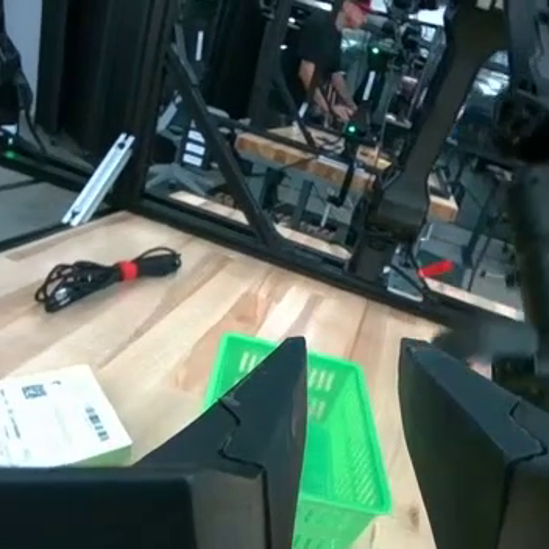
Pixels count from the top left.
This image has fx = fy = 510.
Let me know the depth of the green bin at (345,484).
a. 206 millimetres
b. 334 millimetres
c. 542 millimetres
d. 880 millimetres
b

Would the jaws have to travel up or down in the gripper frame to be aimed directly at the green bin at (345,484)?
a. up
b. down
b

